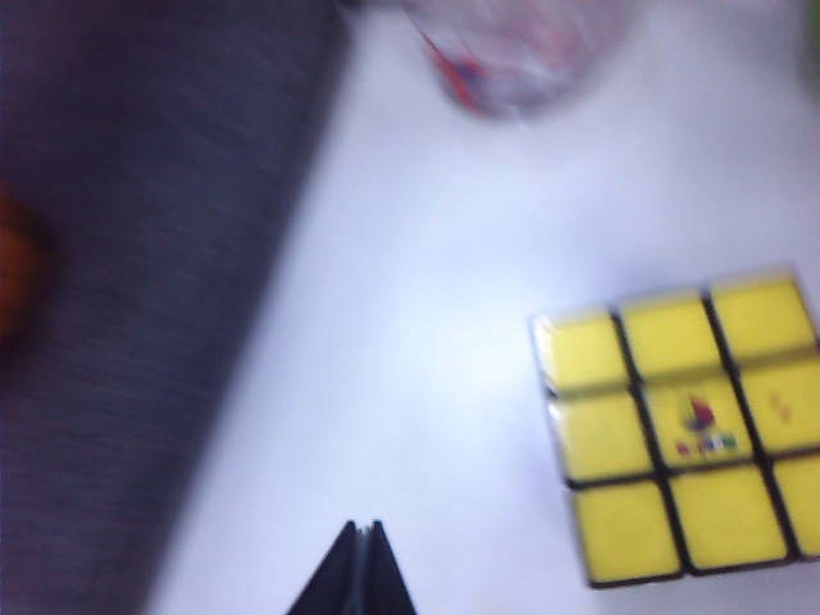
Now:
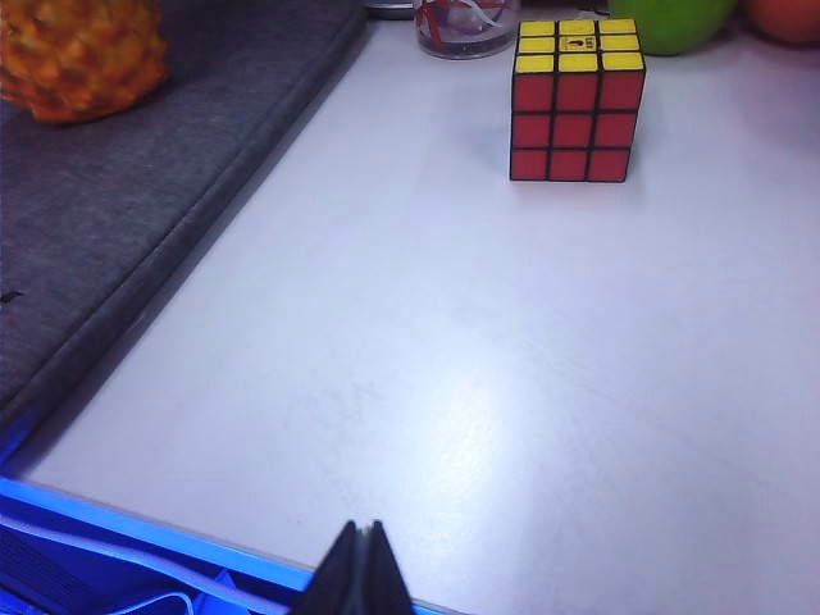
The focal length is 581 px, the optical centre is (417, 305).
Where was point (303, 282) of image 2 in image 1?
out of view
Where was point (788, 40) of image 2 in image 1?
out of view
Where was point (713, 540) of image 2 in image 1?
out of view
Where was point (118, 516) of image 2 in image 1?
out of view
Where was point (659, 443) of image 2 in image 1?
out of view
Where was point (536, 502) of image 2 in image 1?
out of view
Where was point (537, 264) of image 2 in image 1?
out of view
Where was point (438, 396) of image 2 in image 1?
out of view
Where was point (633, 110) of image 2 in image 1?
out of view
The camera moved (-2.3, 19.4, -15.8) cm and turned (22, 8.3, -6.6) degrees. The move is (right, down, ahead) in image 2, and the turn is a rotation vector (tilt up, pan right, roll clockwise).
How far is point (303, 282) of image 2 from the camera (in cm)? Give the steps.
Same point in image 1: out of view, so can't triangulate
Depth by eye ≈ 26.3 cm
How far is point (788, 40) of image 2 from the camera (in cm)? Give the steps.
Same point in image 1: out of view, so can't triangulate
Depth by eye ≈ 35.9 cm
